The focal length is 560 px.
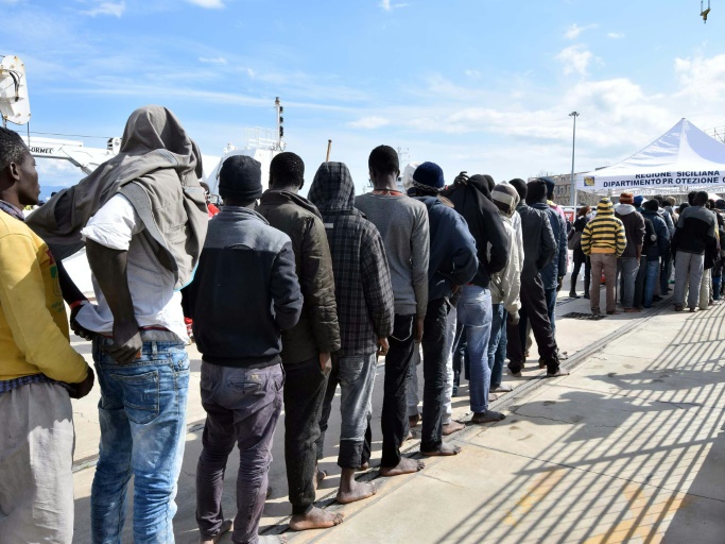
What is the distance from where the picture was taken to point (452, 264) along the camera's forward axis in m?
3.73

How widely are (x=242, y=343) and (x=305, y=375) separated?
489mm

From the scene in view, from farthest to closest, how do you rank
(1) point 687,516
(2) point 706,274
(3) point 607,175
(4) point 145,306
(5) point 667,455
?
(3) point 607,175
(2) point 706,274
(5) point 667,455
(1) point 687,516
(4) point 145,306

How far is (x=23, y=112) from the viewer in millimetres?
9929

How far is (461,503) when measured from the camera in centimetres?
325

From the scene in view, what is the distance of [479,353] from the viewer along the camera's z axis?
170 inches

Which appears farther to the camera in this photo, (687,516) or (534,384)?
(534,384)

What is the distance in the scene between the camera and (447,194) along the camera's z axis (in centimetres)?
449

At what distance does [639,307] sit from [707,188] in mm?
6088

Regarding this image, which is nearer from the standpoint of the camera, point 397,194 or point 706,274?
point 397,194

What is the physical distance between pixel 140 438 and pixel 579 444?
10.2ft

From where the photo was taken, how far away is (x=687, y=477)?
355 cm

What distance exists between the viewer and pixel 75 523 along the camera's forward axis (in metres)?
3.05

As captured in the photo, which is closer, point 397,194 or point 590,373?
point 397,194

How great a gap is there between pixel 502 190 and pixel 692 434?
235cm

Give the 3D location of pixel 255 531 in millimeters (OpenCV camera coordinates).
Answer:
(-512, 1237, 2680)

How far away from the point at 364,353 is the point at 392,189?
1076mm

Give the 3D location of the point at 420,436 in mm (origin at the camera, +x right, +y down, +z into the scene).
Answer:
(431, 1212, 4169)

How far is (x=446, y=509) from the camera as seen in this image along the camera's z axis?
3.18 meters

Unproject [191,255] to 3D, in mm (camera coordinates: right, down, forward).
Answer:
(-701, -68, 2303)

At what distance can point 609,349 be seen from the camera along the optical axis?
685 cm

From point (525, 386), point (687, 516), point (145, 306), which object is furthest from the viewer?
point (525, 386)

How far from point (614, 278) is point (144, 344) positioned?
8519 millimetres
